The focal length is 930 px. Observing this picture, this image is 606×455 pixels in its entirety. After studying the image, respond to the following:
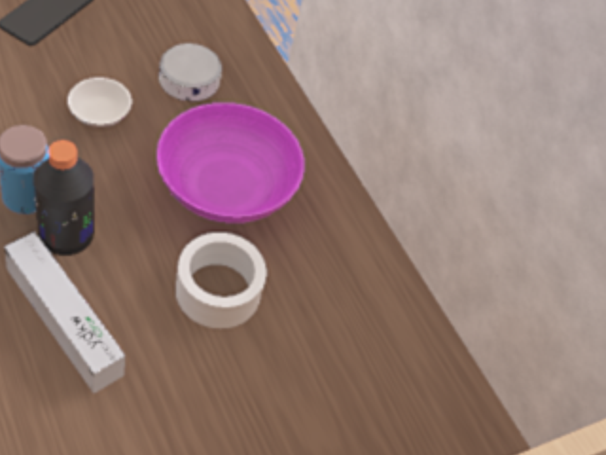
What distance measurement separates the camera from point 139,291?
42.31 inches

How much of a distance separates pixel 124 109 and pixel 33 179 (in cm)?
21.0

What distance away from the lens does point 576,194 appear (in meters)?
1.186

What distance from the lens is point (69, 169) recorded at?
990 mm

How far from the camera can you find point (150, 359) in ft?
3.367

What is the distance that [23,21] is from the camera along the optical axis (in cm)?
129.0

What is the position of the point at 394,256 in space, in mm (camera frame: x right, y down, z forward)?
(113, 36, 1171)

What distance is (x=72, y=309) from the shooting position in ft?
3.249

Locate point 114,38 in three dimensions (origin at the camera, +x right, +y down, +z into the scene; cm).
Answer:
(-27.2, -27.3, 131.2)

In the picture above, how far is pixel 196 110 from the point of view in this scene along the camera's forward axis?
3.886 ft

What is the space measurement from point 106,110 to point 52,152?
0.258m

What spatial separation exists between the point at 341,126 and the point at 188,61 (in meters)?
0.490

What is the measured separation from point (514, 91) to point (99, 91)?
0.549m

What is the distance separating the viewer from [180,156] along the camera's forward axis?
1.183 meters

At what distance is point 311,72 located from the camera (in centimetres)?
174.4

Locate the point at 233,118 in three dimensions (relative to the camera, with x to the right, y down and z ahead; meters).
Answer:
(-0.091, -0.143, 1.210)
